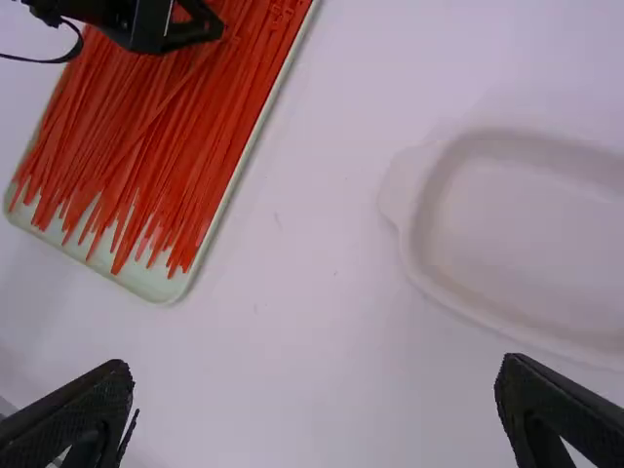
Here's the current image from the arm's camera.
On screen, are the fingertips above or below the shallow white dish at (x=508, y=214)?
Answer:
Below.
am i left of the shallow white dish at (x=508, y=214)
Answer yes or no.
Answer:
Yes.
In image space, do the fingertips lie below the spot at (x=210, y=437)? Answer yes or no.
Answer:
No.
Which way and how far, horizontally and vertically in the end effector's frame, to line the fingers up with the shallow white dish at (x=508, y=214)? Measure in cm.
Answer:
15.2 cm right, then 4.2 cm down.
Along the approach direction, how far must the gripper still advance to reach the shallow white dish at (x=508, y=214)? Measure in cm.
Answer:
20.9 cm.
